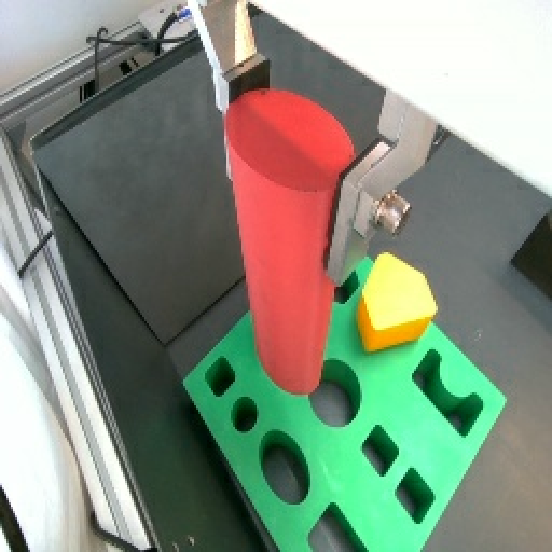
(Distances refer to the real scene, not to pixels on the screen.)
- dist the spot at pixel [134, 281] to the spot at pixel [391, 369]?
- 29.3 cm
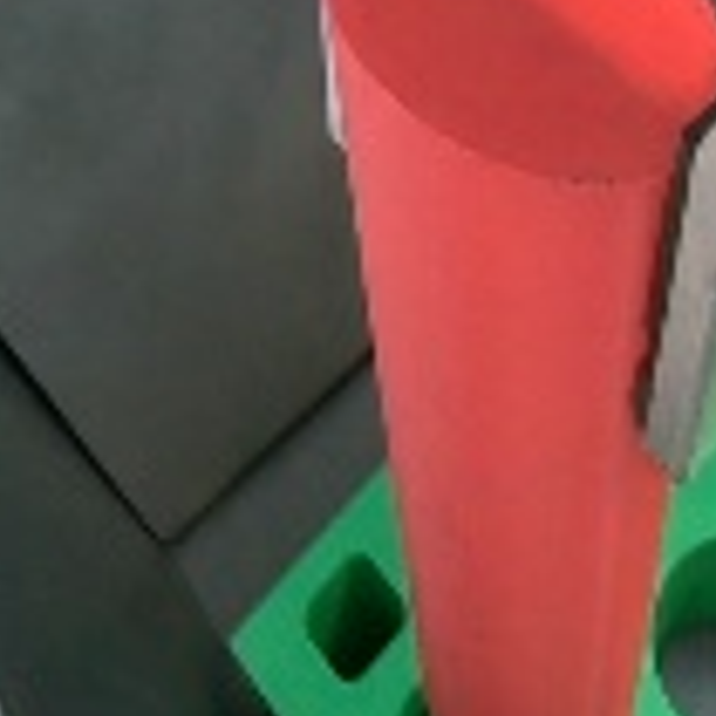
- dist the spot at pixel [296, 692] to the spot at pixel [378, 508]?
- 5.2 cm
